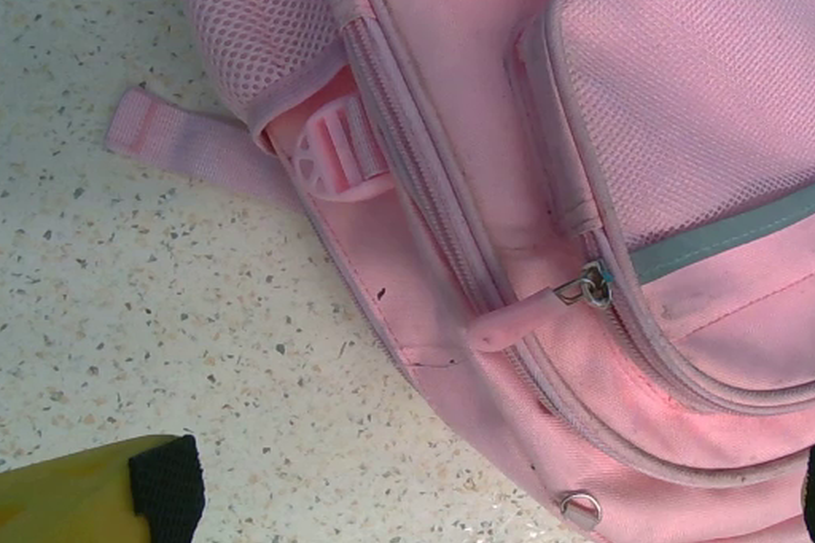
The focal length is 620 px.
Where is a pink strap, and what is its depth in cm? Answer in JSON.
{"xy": [199, 147], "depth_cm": 24.7}
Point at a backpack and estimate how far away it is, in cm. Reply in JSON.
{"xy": [632, 136], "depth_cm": 17.9}
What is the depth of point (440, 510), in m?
0.264
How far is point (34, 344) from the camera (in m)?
0.225
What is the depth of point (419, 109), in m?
0.183
